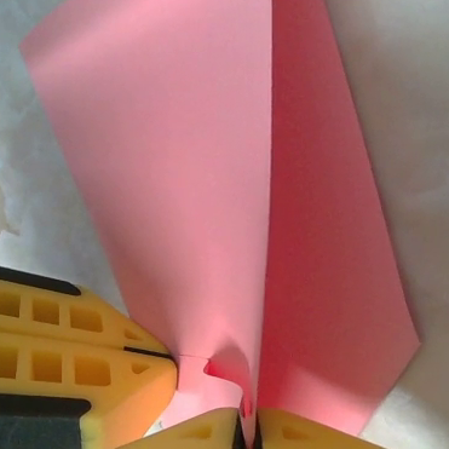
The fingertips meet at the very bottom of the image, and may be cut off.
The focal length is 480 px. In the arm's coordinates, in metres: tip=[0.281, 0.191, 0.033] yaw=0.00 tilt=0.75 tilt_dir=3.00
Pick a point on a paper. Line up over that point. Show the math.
Paper: at (188, 75)
Spot straight below the gripper: (304, 388)
Error right in the picture ≈ -0.035 m
Error up in the picture ≈ 0.066 m
Picture right, in the arm's axes = (cos(yaw), sin(yaw)) = (cos(0.00), sin(0.00)) = (1.000, 0.000)
Picture up, in the arm's axes = (-sin(yaw), cos(yaw)) = (0.000, 1.000)
Move = error right * picture right + error up * picture up = -0.035 * (1.000, 0.000) + 0.066 * (0.000, 1.000) = (-0.035, 0.066) m
Goal = tip + move = (0.281, 0.191) + (-0.035, 0.066) = (0.246, 0.257) m
Length of the move = sqrt((-0.035)^2 + 0.066^2) = 0.075 m
Already lined up (within 0.02 m)? 0.075 >= 0.02, so no
